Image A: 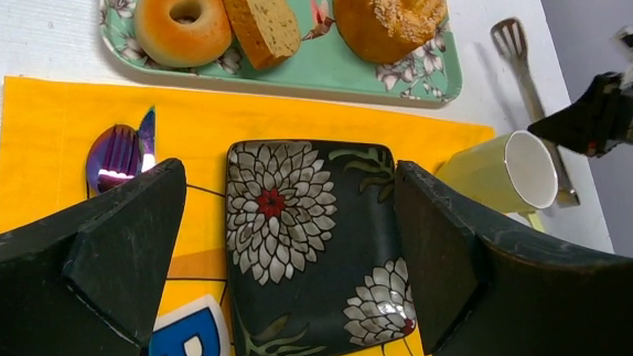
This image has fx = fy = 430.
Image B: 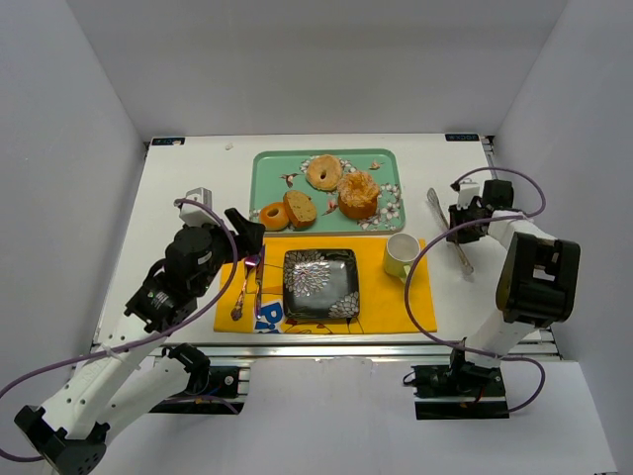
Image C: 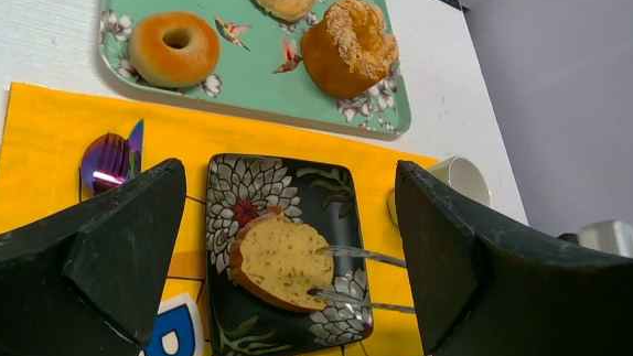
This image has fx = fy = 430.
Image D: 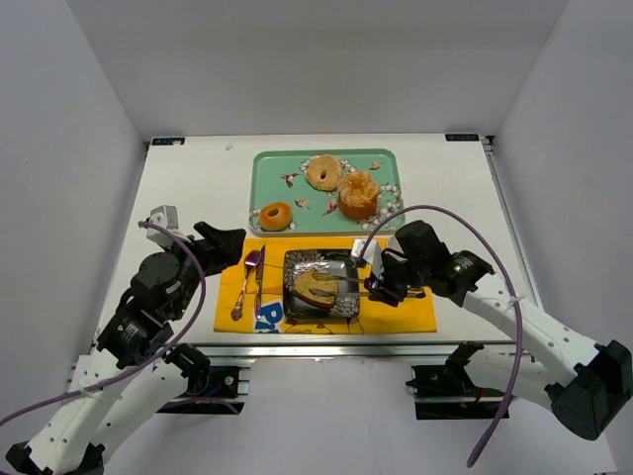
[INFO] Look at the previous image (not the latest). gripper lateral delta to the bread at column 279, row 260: Left 19 mm
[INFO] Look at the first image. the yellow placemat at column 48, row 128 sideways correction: Left 197 mm
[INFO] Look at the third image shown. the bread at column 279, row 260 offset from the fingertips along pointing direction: 80 mm
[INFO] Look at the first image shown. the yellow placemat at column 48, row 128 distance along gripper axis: 126 mm
